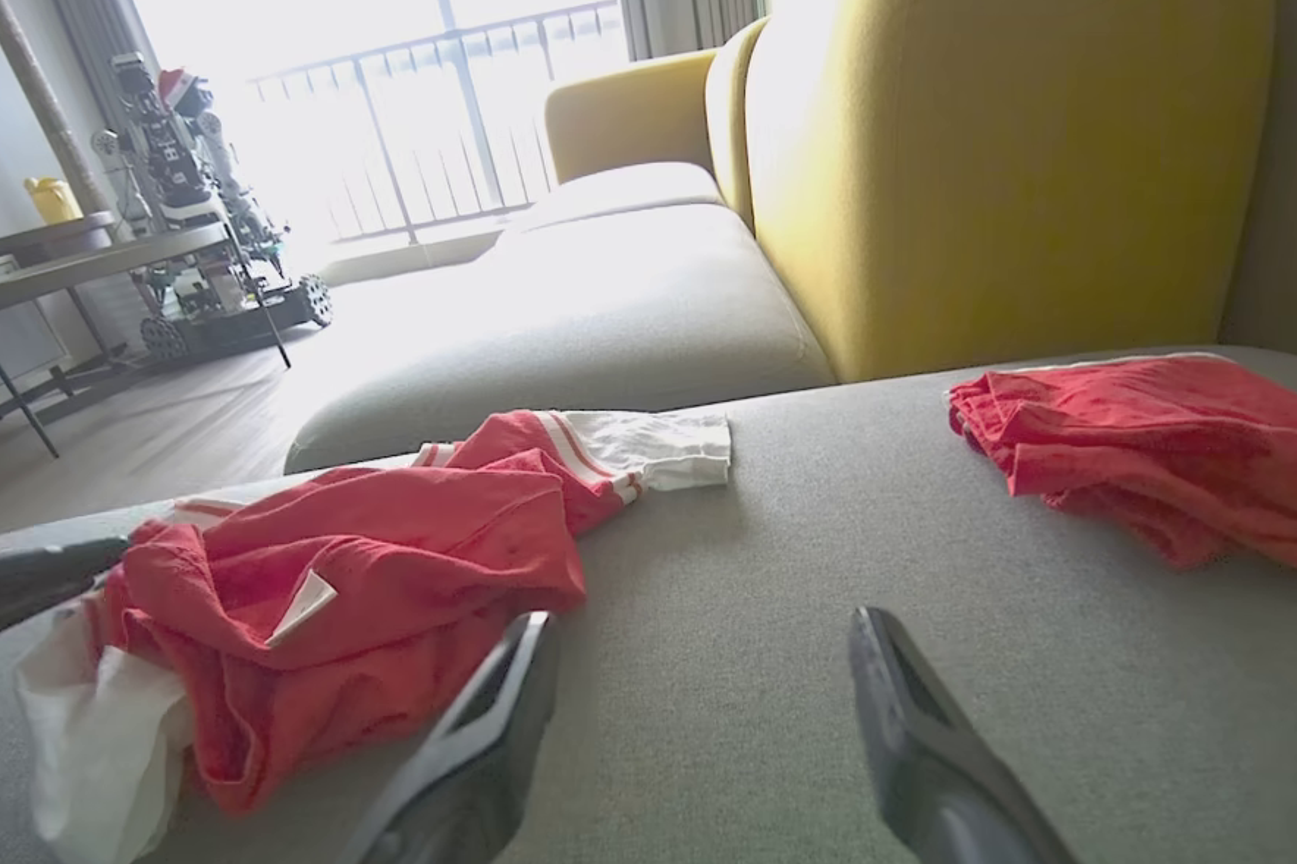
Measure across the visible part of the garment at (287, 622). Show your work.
True size ~ 35.1 cm
Endpoints: (38, 743), (718, 414)
Size in the image = sqrt((718 - 38)**2 + (743 - 414)**2) = 755 px
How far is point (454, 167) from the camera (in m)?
3.549
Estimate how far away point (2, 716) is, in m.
0.318
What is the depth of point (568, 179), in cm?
267.3
